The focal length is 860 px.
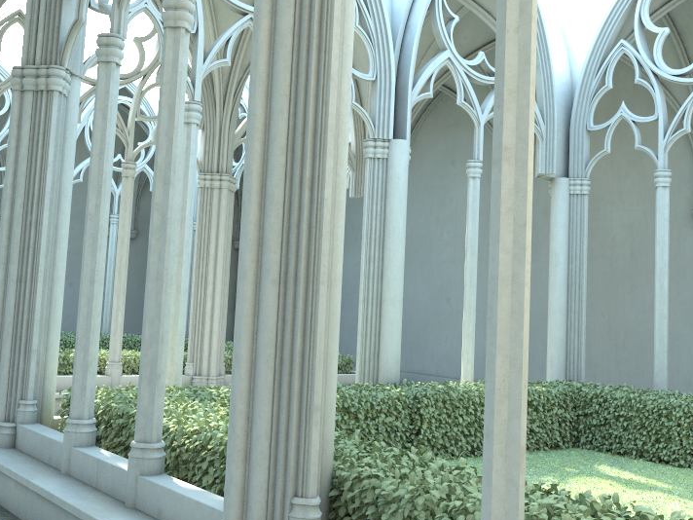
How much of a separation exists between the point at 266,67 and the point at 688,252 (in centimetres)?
1382

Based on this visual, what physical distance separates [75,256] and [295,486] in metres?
23.3

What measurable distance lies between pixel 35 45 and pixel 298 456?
5.84 m

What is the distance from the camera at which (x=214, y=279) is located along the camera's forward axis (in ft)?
48.7

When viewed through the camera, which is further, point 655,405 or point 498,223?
point 655,405

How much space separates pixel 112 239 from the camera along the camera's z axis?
22.8 meters

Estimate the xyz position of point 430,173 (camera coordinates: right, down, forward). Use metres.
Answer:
(2.21, -2.26, 22.58)

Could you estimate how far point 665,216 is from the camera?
41.0ft

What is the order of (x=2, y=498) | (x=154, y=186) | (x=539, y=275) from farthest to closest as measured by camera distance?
(x=539, y=275) → (x=2, y=498) → (x=154, y=186)

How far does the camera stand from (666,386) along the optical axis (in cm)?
1233

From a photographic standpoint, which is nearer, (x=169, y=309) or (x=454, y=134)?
(x=169, y=309)

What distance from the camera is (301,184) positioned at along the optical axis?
15.6 feet

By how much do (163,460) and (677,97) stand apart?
13.7 meters

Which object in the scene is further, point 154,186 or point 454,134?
point 454,134

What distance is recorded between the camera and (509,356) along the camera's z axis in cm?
356

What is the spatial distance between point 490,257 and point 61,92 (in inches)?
245

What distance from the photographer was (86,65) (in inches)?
350

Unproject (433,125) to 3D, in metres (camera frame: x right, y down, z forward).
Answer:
(2.29, -3.55, 22.62)

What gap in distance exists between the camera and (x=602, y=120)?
1844 centimetres

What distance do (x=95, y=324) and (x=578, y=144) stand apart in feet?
29.5

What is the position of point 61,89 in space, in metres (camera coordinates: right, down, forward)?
(-2.83, -1.70, 8.48)

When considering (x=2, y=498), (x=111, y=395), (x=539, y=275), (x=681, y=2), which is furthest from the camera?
(x=539, y=275)

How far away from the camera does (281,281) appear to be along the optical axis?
186 inches
